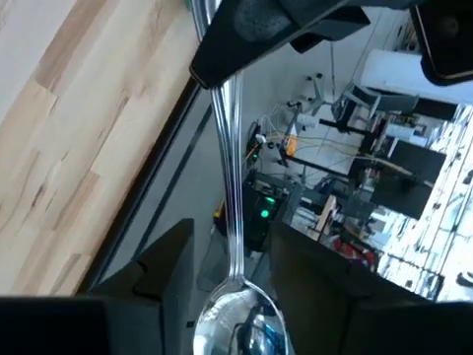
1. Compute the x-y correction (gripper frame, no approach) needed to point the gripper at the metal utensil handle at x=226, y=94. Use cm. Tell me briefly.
Move 0.2 cm left and 4.4 cm up.
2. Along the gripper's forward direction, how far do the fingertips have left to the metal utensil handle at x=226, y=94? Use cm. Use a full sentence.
Depth-wise, along the approach, the metal utensil handle at x=226, y=94 lies in front of the fingers by 2.2 cm.
